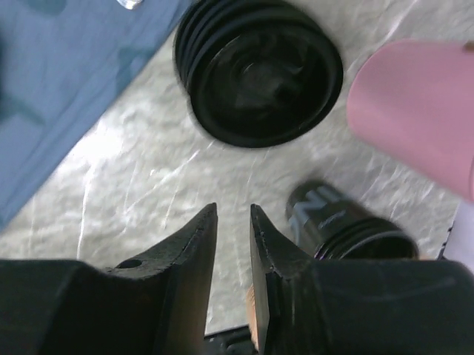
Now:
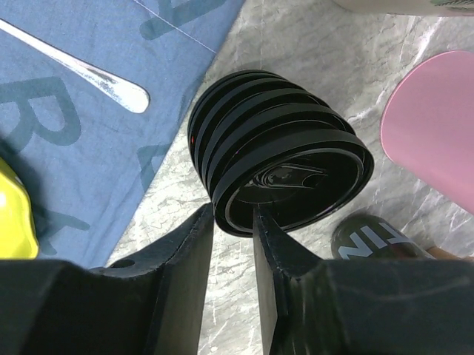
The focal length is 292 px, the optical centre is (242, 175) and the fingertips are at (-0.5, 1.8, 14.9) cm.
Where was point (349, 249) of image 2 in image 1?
[304, 204]
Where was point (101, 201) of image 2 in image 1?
[66, 95]
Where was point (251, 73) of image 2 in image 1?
out of view
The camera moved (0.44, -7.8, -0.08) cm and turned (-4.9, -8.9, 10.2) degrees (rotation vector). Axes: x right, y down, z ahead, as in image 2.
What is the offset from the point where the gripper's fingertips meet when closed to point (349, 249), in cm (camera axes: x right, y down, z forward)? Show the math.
Same point in image 1: (304, 204)
Lens distortion: small
Without the rotation = (304, 204) rotated by (4.9, 8.9, -10.2) degrees = (355, 164)
Parallax in y = 164 - 249 = -85 px
Pixels from centre = 164 - 175 = -11 px
Depth = (focal length * move down - pixels from centre * move ahead) / parallax = (292 * (-7.8) - (-11) * (-0.08)) / (-85) = (-2277.6 - 0.88) / (-85) = -2278.48 / (-85) = 26.8 cm
Right of the camera = (x - centre x) * depth / focal length = (349 - 242) * 26.8 / 292 = 9.8 cm
Down from the camera = (y - centre y) * depth / focal length = (249 - 175) * 26.8 / 292 = 6.8 cm
From the fingertips = (right, down, depth) - fingertips = (9.8, 6.8, 26.8) - (-0.5, 1.8, 14.9) = (10.3, 5.0, 11.9) cm
Would closing now pinch that exact spot? no
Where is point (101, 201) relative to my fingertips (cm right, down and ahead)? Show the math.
Same point in image 1: (66, 95)
Lens distortion: small
Without the rotation = (66, 95) rotated by (4.9, 8.9, -10.2) degrees = (107, 102)
Parallax in y = 102 - 201 = -99 px
Pixels from centre = 102 - 175 = -73 px
Depth = (focal length * move down - pixels from centre * move ahead) / parallax = (292 * (-7.8) - (-73) * (-0.08)) / (-99) = (-2277.6 - 5.84) / (-99) = -2283.44 / (-99) = 23.1 cm
Right of the camera = (x - centre x) * depth / focal length = (101 - 242) * 23.1 / 292 = -11.2 cm
Down from the camera = (y - centre y) * depth / focal length = (201 - 175) * 23.1 / 292 = 2.1 cm
From the fingertips = (right, down, depth) - fingertips = (-11.2, 2.1, 23.1) - (-0.5, 1.8, 14.9) = (-10.7, 0.3, 8.2) cm
Would closing now pinch that exact spot? no
